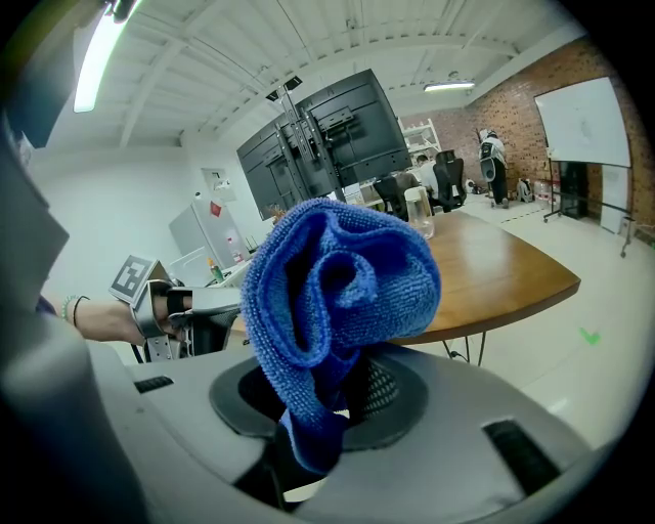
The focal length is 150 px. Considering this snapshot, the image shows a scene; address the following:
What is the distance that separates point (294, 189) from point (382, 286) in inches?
42.33

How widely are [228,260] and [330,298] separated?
1802mm

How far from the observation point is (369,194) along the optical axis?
3191 mm

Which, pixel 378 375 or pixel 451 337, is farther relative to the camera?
pixel 451 337

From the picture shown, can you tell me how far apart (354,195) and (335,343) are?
2756 mm

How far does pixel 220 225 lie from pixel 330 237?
189.8cm

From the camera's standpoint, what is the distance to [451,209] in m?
1.889

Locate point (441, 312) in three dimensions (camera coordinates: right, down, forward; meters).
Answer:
(0.186, 0.084, 0.207)

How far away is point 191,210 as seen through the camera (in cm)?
121.8

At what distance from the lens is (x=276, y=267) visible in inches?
2.46

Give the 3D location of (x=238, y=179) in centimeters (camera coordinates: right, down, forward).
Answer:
(-149.6, -139.9, 229.4)

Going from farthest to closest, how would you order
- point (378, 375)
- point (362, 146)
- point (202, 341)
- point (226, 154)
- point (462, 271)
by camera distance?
point (226, 154)
point (362, 146)
point (462, 271)
point (202, 341)
point (378, 375)

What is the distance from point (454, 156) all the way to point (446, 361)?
2679 mm

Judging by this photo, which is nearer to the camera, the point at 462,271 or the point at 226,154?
the point at 462,271

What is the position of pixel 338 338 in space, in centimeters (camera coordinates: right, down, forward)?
(0.6, 3.7, 6.8)

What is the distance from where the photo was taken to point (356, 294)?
0.063 meters

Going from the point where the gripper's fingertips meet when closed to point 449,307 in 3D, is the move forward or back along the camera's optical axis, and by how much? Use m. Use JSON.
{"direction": "forward", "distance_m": 0.100}

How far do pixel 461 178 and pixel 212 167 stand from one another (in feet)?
11.992

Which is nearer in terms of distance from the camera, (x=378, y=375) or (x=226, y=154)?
(x=378, y=375)

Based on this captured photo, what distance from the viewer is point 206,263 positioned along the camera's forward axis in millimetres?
945

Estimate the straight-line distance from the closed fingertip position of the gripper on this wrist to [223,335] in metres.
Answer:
0.164

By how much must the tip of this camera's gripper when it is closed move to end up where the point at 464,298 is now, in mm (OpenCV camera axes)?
(241, 11, 99)

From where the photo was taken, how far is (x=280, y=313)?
6.1 cm

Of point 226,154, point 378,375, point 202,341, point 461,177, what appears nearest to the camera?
point 378,375

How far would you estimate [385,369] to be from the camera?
6.2 cm

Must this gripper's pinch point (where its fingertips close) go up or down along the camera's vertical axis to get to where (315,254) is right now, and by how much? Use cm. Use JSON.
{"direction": "up", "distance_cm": 5.6}

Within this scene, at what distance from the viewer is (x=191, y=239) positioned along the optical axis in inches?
52.59
